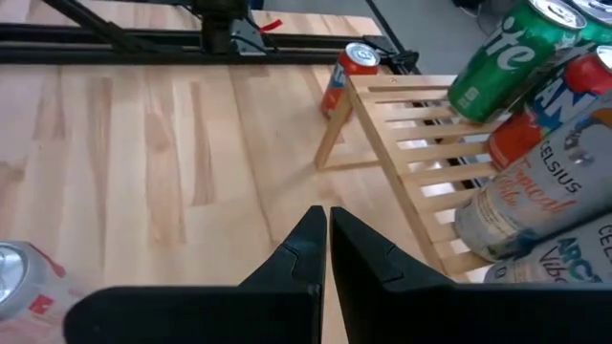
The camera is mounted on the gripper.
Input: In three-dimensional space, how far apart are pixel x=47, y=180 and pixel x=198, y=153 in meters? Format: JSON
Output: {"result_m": 0.181}
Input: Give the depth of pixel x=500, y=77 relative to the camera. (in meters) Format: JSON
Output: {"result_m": 0.301}
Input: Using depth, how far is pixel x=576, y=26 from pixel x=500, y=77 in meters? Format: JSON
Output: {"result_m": 0.065}
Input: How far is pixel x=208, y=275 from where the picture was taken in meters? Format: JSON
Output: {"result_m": 0.358}
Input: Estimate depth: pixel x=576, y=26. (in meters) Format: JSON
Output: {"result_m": 0.264}
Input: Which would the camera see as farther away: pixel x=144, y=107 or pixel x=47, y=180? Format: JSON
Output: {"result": "pixel x=144, y=107"}
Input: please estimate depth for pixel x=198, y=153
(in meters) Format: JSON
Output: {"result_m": 0.448}
